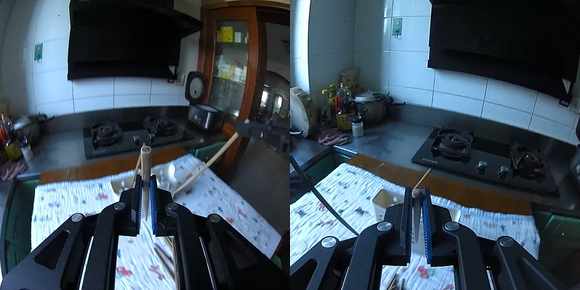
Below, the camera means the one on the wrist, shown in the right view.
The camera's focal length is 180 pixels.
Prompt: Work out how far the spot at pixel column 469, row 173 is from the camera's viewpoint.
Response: 769 mm

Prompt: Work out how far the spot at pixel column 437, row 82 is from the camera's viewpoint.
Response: 1080 mm

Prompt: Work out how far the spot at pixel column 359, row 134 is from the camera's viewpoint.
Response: 934 mm

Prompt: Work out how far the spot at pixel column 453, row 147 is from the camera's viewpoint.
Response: 903 mm

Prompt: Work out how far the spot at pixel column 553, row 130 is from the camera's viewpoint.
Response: 981 mm

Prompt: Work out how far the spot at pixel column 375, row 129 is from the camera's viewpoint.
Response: 1039 mm

